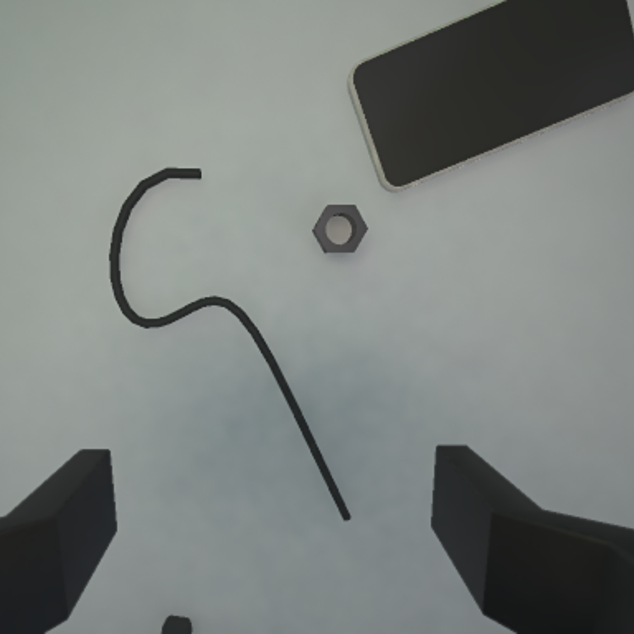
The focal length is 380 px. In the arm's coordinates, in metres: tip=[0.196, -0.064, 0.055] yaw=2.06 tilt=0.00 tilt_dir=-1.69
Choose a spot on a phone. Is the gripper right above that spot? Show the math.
Phone: pixel (491, 83)
Where the gripper would land: (272, 350)
Offset right in the picture ≈ 0.117 m
Offset up in the picture ≈ 0.146 m
Picture right, in the arm's axes = (cos(yaw), sin(yaw)) = (cos(2.06), sin(2.06)) = (-0.470, 0.883)
Picture up, in the arm's axes = (-sin(yaw), cos(yaw)) = (-0.883, -0.470)
Move = offset right × picture right + offset up × picture up = 0.117 × (-0.470, 0.883) + 0.146 × (-0.883, -0.470) = (-0.184, 0.035) m
New position = tip + move = (0.196, -0.064) + (-0.184, 0.035) = (0.012, -0.029) m
Length of the move = √((-0.184)² + 0.035²) = 0.187 m
Lined up (within 0.02 m)? 0.187 ≥ 0.02, so no
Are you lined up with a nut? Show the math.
Nut: pixel (354, 225)
Where the gripper would land: (272, 350)
Offset right in the picture ≈ 0.047 m
Offset up in the picture ≈ 0.074 m
Picture right, in the arm's axes = (cos(yaw), sin(yaw)) = (cos(2.06), sin(2.06)) = (-0.470, 0.883)
Picture up, in the arm's axes = (-sin(yaw), cos(yaw)) = (-0.883, -0.470)
Move = offset right × picture right + offset up × picture up = 0.047 × (-0.470, 0.883) + 0.074 × (-0.883, -0.470) = (-0.087, 0.007) m
New position = tip + move = (0.196, -0.064) + (-0.087, 0.007) = (0.109, -0.057) m
Length of the move = √((-0.087)² + 0.007²) = 0.087 m
Lined up (within 0.02 m)? 0.087 ≥ 0.02, so no
